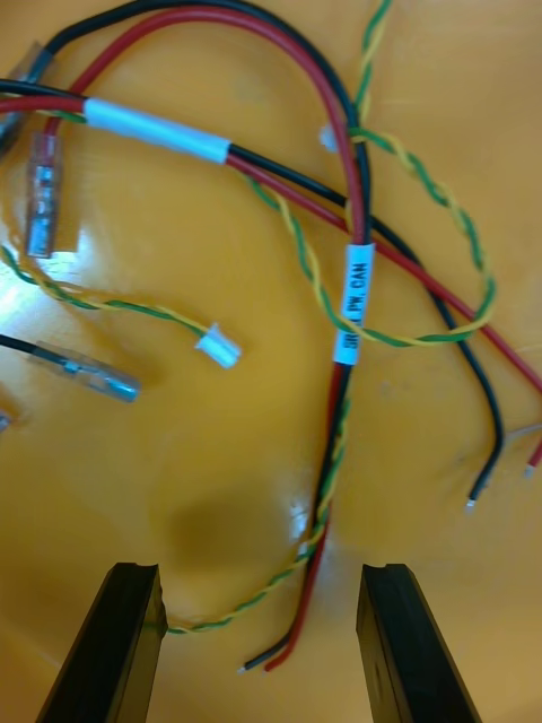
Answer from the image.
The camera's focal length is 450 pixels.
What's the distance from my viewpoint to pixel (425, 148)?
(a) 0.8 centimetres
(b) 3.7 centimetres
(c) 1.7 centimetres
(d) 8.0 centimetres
d
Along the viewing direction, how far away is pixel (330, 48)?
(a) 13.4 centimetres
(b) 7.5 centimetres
b
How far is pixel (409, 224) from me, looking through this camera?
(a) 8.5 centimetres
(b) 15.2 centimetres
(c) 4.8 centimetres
a
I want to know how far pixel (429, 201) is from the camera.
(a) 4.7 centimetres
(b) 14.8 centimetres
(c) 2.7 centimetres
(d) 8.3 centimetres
d
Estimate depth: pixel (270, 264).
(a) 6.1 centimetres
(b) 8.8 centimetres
b
